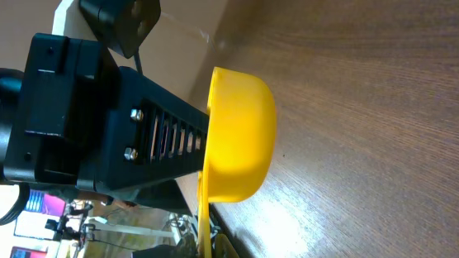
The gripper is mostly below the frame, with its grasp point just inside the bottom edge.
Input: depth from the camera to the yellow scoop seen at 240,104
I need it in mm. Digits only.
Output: 107
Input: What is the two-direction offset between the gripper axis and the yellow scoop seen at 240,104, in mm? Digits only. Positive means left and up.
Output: -14, 42
